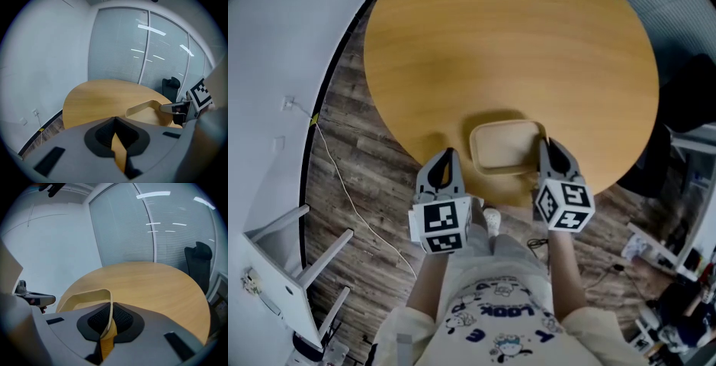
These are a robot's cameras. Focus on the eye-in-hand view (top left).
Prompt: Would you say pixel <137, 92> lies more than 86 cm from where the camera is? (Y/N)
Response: N.

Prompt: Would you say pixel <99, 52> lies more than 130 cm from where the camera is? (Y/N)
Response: N.

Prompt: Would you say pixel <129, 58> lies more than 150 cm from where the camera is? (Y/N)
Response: N.

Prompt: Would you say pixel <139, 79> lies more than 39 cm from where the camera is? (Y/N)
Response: Y.

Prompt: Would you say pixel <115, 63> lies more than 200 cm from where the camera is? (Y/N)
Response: N.

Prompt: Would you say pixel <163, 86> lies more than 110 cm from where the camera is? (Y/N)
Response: N.

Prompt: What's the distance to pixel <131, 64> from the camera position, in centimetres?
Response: Pixel <131, 64> has a depth from the camera of 81.6 cm.

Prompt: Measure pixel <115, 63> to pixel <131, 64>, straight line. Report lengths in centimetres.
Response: The distance separating pixel <115, 63> and pixel <131, 64> is roughly 28.2 cm.

